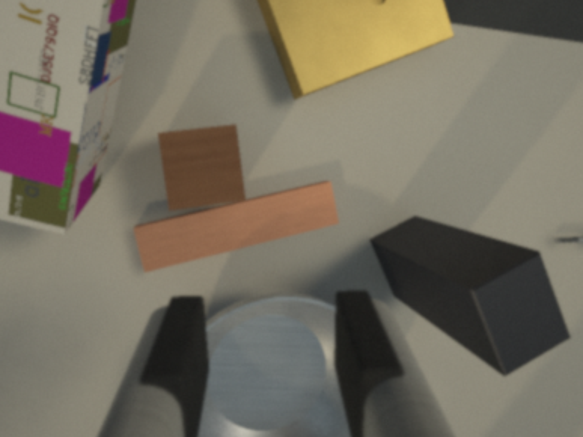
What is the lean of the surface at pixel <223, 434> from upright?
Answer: approximately 48°
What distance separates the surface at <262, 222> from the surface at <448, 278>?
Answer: approximately 3.8 inches
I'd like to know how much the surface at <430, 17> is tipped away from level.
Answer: approximately 0°
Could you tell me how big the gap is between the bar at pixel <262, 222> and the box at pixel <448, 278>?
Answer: approximately 0.9 inches
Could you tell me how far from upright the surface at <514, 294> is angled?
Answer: approximately 90°
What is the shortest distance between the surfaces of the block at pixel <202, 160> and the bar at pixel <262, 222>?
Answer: approximately 0.2 inches
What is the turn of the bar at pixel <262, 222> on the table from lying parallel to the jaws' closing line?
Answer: approximately 10°
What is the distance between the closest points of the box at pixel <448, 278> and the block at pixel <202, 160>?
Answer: approximately 3.2 inches
